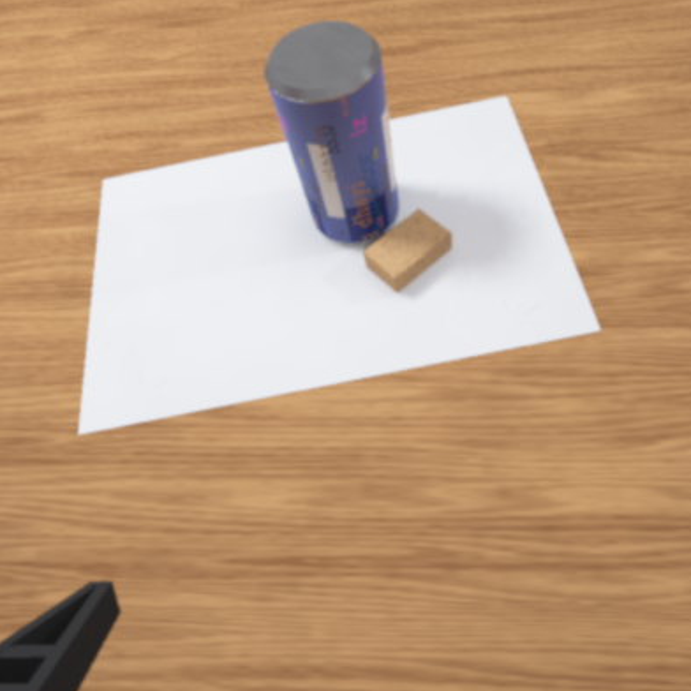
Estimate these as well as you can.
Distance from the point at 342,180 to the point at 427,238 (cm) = 6.9
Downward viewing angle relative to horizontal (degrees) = 59
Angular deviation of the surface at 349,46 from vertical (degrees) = 90
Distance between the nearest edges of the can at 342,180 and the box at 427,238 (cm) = 1.1
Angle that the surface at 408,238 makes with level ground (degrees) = 0
